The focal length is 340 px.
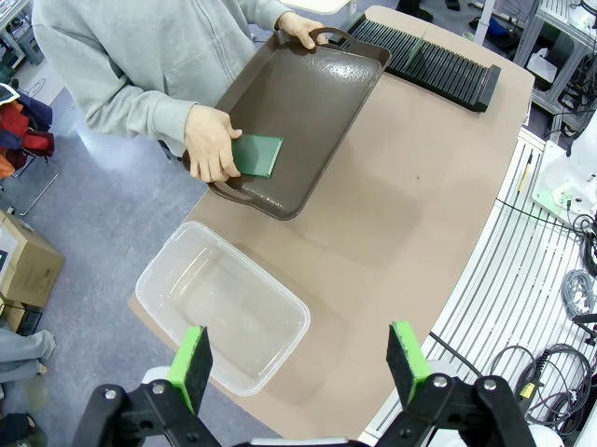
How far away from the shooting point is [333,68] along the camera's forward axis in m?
0.643

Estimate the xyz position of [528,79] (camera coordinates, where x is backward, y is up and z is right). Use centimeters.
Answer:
(-78.8, 45.3, 70.1)

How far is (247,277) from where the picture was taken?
0.705 meters

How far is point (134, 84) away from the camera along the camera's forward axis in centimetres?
61.1

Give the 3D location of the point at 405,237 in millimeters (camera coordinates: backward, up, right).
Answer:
(-693, -22, 226)

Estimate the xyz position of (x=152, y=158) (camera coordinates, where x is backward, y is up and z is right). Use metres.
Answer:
(-1.921, 0.427, -0.908)

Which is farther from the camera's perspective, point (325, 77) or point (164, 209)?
point (164, 209)

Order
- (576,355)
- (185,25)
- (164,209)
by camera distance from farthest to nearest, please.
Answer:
(164,209) → (576,355) → (185,25)

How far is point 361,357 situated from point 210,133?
0.507 m

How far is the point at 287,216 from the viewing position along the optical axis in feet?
1.819

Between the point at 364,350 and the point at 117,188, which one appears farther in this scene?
the point at 117,188

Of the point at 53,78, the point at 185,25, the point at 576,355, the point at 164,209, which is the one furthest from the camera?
the point at 53,78

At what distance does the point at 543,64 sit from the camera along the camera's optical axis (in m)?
1.517

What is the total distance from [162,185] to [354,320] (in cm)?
155.8

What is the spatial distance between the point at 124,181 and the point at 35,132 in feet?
2.864

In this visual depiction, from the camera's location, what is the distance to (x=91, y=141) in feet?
6.799

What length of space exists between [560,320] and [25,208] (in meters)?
3.139

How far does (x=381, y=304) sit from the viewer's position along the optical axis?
654 millimetres

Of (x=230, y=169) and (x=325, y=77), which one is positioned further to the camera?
(x=325, y=77)

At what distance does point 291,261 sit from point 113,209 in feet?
5.240

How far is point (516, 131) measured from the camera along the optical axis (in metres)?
0.740

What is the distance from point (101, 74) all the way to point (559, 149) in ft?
4.142

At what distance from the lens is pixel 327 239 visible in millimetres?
712
